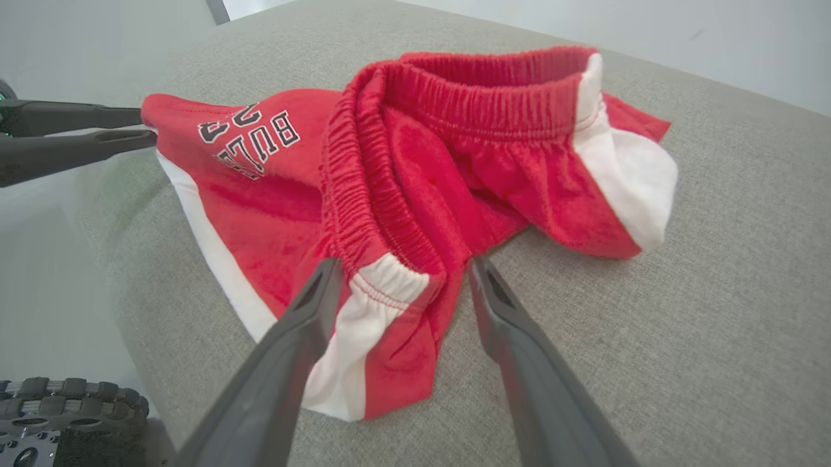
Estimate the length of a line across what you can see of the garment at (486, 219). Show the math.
Actual size ≈ 22.1 cm
Endpoints: (208, 264), (673, 190)
Size in the image = √((673 − 208)² + (264 − 190)²) = 471 px
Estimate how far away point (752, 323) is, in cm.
12.4
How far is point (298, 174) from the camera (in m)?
0.155
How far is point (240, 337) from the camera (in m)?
0.154
